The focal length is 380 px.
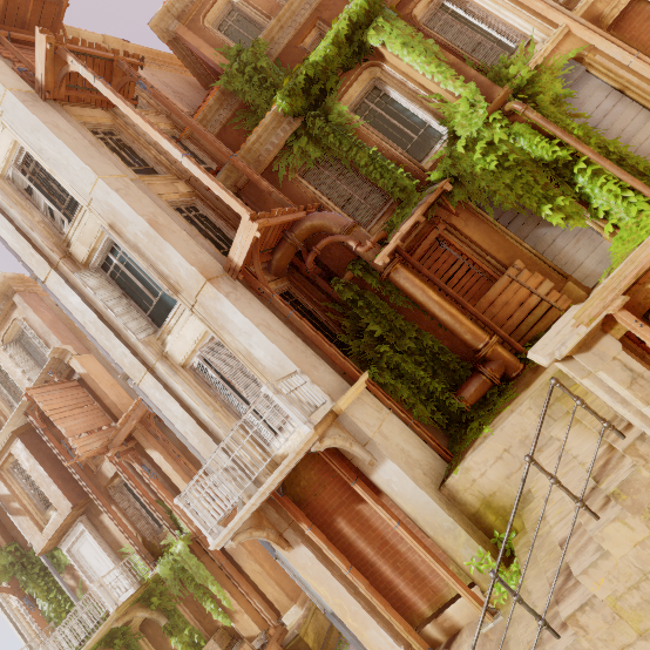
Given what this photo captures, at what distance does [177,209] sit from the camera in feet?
34.8

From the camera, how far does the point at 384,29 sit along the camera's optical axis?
31.0 feet

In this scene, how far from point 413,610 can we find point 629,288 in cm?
734

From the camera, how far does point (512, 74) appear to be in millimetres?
8943

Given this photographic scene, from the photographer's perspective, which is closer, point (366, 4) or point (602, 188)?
point (602, 188)

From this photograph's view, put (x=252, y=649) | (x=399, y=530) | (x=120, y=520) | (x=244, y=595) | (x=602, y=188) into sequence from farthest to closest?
(x=120, y=520) → (x=244, y=595) → (x=252, y=649) → (x=602, y=188) → (x=399, y=530)

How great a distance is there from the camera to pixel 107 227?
31.0 feet

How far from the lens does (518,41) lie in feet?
30.2

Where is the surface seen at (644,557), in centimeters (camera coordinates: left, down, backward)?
(-351, 255, -404)

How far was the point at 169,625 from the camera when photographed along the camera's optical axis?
536 inches

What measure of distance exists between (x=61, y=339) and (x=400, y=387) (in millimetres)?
13754

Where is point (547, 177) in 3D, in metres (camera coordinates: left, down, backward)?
(-5.36, -3.55, -8.73)

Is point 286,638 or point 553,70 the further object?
point 286,638

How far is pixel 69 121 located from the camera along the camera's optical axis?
10341 millimetres

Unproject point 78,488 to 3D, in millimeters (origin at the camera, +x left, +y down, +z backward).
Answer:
(9506, 6303, -15093)

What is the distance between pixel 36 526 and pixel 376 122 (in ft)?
62.7

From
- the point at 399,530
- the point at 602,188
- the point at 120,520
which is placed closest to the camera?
the point at 399,530

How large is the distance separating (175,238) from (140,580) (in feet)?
43.7

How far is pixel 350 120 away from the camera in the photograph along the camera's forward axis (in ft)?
32.9

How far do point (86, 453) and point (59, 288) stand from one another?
614cm

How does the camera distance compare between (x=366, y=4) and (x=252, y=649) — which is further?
(x=252, y=649)

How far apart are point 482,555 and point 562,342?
184 inches

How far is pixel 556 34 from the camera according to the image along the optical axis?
870 cm
